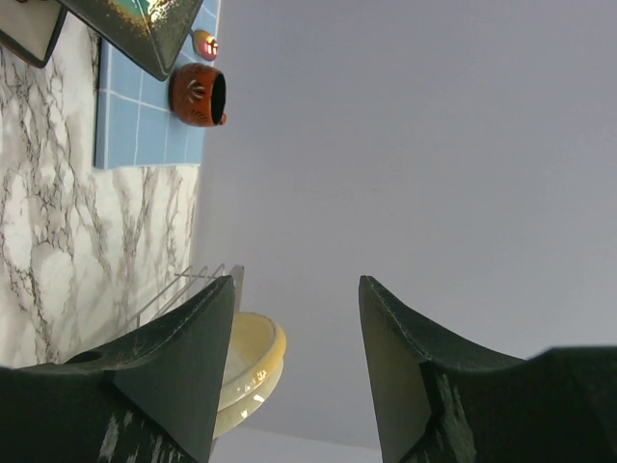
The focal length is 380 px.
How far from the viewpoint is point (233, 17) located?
0.647m

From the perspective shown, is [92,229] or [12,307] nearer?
[12,307]

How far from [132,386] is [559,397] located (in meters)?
0.064

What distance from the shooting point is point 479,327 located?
70.7 cm

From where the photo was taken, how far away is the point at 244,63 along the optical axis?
0.659 metres

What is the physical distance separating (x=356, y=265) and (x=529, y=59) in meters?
0.453

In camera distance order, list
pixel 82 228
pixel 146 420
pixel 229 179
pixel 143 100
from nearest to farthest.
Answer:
pixel 146 420 < pixel 82 228 < pixel 143 100 < pixel 229 179

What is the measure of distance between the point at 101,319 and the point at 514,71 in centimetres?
70.8

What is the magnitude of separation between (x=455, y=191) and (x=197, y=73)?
46.0cm

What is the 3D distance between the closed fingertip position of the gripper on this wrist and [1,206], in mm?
238

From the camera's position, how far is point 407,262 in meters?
0.698

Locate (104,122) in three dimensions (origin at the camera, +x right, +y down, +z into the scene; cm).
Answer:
(-19.1, -10.2, 34.7)

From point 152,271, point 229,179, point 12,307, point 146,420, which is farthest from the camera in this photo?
point 229,179

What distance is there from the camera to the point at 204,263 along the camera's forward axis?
731 millimetres

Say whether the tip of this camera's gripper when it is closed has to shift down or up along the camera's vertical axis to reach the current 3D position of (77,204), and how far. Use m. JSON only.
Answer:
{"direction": "up", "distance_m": 0.046}

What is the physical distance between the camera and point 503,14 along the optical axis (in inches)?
23.96

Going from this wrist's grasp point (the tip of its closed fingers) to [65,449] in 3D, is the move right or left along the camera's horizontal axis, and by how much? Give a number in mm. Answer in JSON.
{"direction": "left", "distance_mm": 29}

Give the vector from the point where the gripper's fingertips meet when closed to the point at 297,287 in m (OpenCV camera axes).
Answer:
(-0.020, 0.084, 0.576)

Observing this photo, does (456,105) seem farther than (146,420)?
Yes

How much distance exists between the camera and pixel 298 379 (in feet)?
2.491

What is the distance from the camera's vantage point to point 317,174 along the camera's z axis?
2.241 ft

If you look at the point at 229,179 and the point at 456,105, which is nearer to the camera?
the point at 456,105

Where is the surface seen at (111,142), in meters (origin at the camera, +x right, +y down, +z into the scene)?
(-0.196, -0.090, 0.369)

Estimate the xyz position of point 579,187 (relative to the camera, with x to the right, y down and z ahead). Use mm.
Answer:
(464, -79, 646)

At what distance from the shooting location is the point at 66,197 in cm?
32.5

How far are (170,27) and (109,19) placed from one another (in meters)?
0.048

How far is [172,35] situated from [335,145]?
0.434 meters
